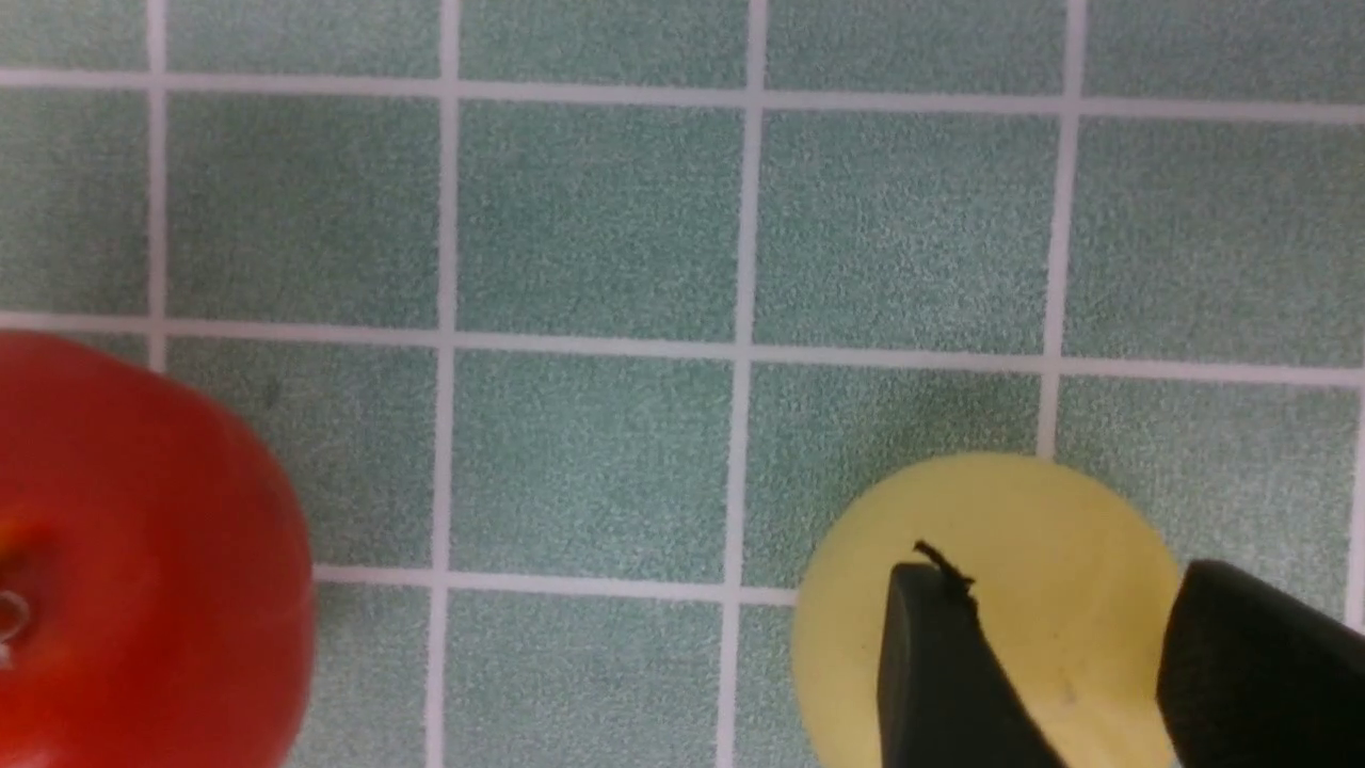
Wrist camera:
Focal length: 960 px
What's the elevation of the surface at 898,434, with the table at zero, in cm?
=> 0.0
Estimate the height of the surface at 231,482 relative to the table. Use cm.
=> 3.8
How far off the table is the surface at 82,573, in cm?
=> 5.8
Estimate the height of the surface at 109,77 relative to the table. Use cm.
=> 0.0
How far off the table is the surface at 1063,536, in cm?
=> 2.8
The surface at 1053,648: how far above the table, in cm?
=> 3.3
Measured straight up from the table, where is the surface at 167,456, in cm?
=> 4.4
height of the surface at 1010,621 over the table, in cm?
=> 3.2
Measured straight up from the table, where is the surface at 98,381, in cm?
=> 4.2
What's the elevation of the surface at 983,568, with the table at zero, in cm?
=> 2.9
